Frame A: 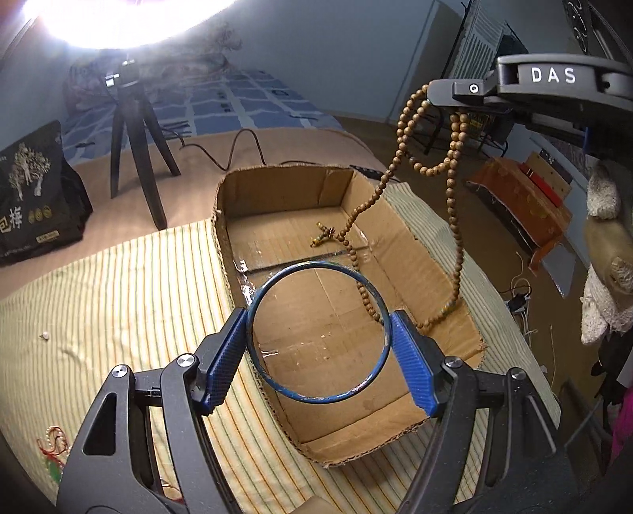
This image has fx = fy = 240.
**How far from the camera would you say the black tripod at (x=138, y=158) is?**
Roughly 20.2 centimetres.

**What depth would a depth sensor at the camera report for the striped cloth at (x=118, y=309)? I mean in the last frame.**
Roughly 16.8 centimetres from the viewpoint.

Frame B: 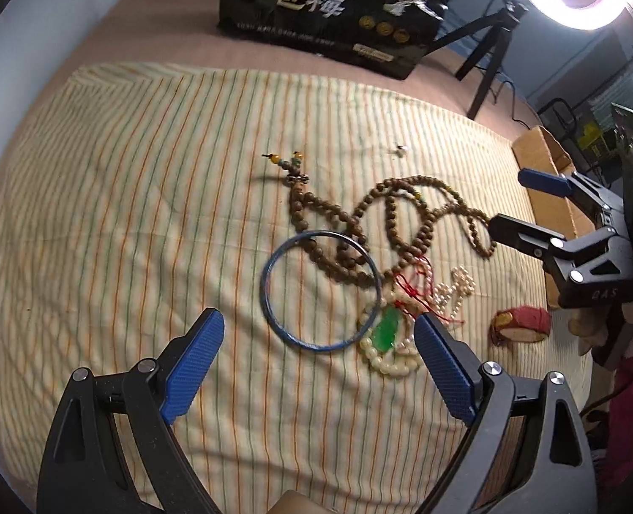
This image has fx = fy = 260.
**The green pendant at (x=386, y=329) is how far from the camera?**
15.9 centimetres.

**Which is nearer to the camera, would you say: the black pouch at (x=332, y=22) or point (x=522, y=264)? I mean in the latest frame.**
That would be the black pouch at (x=332, y=22).

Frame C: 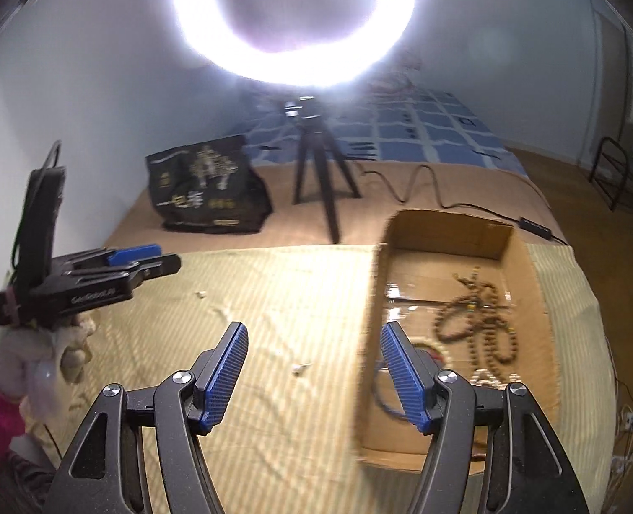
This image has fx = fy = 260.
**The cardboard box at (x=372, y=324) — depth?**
21.2 centimetres, roughly.

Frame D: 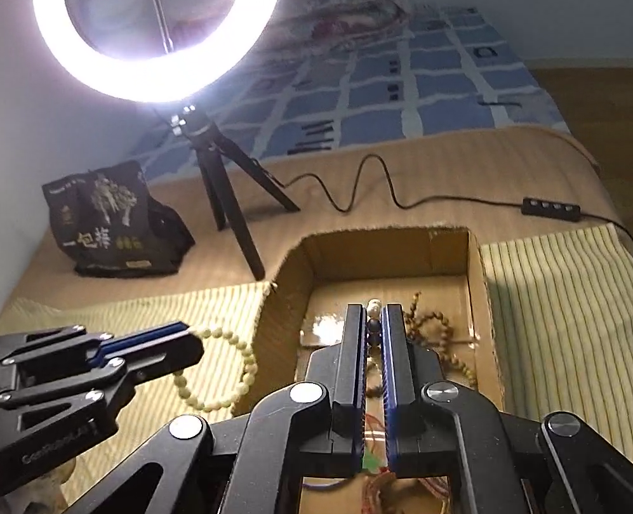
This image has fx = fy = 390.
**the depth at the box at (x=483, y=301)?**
Around 27.5 centimetres.

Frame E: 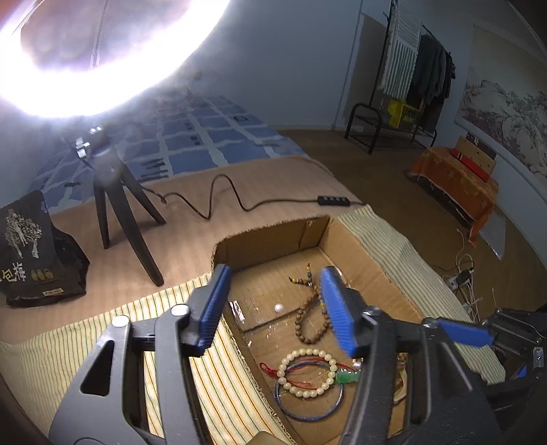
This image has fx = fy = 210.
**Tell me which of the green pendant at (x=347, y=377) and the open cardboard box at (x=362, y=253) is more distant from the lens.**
The open cardboard box is farther.

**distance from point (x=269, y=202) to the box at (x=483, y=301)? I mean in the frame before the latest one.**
My estimate is 35.2 centimetres.

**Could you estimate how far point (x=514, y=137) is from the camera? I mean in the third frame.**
I'd say 117.2 centimetres.

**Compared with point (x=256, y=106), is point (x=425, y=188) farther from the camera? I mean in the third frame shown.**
No

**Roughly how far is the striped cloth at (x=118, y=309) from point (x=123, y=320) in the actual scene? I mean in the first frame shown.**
About 1.4 centimetres apart.

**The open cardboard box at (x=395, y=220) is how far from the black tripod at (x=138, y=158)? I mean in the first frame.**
The distance is about 29.3 centimetres.

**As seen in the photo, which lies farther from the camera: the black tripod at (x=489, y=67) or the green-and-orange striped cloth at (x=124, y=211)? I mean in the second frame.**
The black tripod sits farther back.

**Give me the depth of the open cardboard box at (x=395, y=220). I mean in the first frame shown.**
Looks like 24.9 centimetres.

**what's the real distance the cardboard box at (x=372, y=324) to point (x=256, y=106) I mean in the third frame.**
That's roughly 112.7 centimetres.

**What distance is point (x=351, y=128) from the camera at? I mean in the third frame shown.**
It's 72.2 centimetres away.

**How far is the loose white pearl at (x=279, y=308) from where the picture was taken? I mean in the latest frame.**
Its depth is about 22.6 centimetres.

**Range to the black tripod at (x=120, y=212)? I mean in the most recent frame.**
Close to 19.0 centimetres.

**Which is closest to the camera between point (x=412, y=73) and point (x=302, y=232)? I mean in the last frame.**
I'd say point (x=302, y=232).

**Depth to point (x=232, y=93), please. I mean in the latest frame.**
132.4 centimetres.

